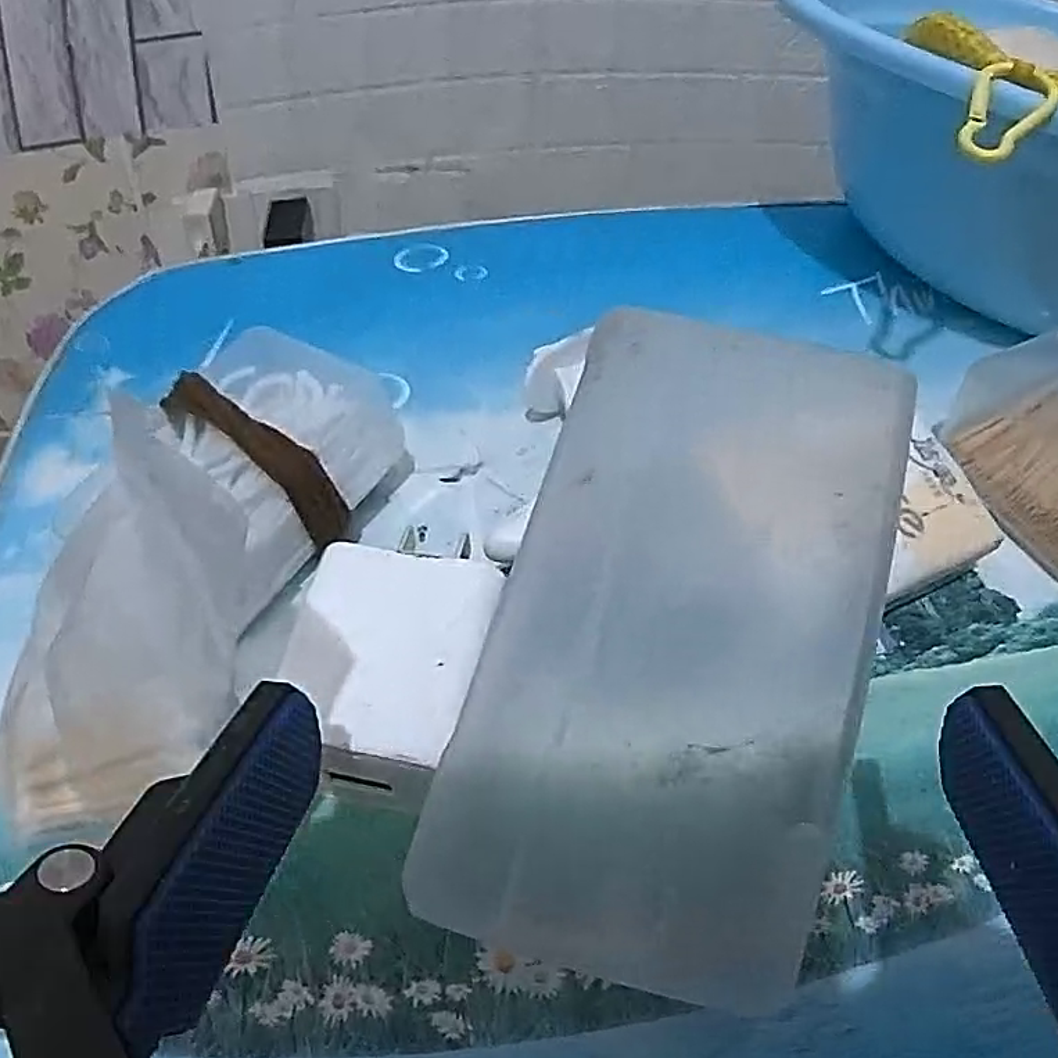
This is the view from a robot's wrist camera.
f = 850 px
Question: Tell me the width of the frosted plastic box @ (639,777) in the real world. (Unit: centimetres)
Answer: 5.5 centimetres

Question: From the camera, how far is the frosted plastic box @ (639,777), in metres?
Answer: 0.111 metres

